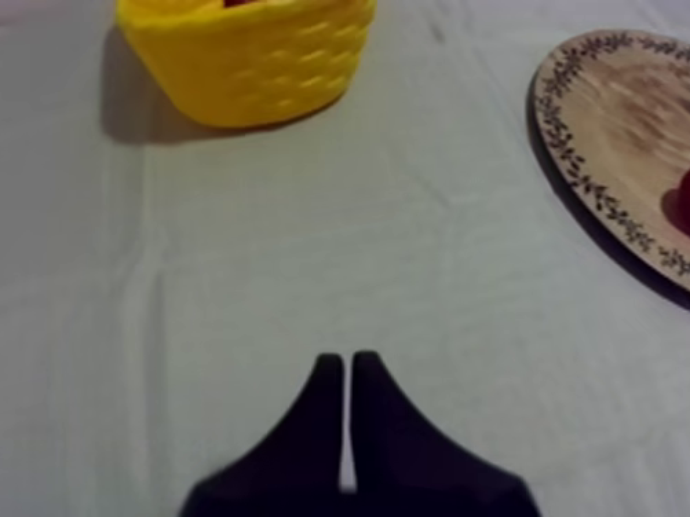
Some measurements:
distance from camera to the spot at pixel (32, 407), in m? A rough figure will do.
Maybe 0.27 metres.
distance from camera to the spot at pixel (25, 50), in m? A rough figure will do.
Maybe 0.48 metres.
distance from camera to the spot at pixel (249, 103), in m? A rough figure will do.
Maybe 0.36 metres.
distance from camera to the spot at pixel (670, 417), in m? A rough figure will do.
Maybe 0.26 metres.
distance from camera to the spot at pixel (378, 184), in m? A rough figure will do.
Maybe 0.36 metres.
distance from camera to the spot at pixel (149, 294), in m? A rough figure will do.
Maybe 0.32 metres.
